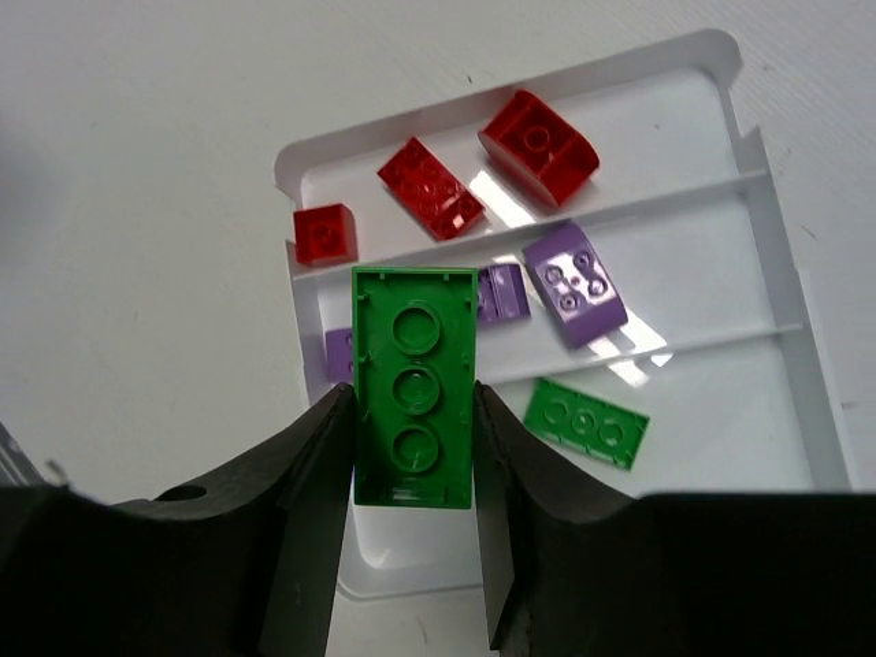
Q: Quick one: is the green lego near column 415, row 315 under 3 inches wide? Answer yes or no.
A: Yes.
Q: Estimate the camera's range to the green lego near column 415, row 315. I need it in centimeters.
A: 14
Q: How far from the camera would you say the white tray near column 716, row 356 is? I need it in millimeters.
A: 298
